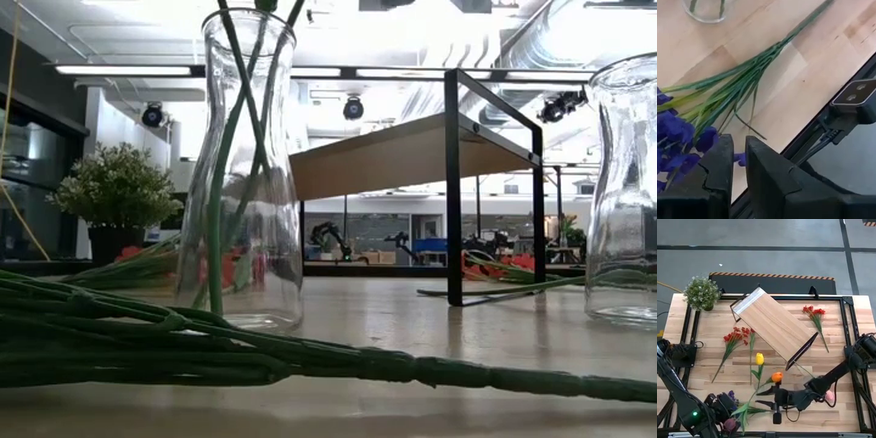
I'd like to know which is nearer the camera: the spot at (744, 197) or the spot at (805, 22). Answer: spot at (744, 197)
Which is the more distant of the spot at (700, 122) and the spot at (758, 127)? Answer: spot at (758, 127)
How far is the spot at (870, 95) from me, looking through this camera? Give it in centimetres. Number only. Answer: 25.5
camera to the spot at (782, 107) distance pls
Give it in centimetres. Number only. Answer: 27.4
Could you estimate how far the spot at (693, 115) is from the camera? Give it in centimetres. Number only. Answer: 20.5
